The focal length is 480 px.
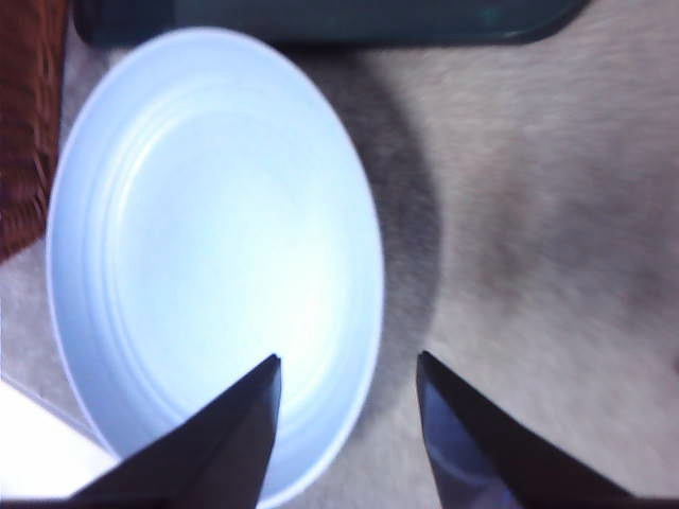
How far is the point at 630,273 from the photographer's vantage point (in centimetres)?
14.1

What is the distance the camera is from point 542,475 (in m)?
0.071

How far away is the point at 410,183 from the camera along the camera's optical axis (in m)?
0.176

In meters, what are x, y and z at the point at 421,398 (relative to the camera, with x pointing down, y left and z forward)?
(0.035, -0.017, 0.115)

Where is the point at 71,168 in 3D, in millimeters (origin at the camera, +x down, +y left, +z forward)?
(-42, 137, 238)

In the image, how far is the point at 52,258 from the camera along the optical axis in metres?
0.243

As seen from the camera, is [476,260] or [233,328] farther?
[233,328]

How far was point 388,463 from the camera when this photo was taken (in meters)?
0.184

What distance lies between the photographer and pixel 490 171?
0.161 m

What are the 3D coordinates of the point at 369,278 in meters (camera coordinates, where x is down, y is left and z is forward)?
(0.009, -0.007, 0.169)

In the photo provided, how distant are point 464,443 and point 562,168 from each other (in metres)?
0.098

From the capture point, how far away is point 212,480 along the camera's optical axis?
0.242ft

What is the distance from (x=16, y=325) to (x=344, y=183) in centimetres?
27.1

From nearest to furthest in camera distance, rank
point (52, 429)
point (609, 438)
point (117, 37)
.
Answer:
1. point (609, 438)
2. point (117, 37)
3. point (52, 429)

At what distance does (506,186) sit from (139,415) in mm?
202

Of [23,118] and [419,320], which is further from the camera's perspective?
[23,118]

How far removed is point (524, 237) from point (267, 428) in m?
0.100

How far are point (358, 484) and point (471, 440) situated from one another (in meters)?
0.125

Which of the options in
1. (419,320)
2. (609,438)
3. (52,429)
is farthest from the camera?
(52,429)

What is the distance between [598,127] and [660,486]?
10.6cm

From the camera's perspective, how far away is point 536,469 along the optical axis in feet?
0.237

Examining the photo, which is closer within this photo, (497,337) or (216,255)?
(497,337)

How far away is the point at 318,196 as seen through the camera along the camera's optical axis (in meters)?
0.195
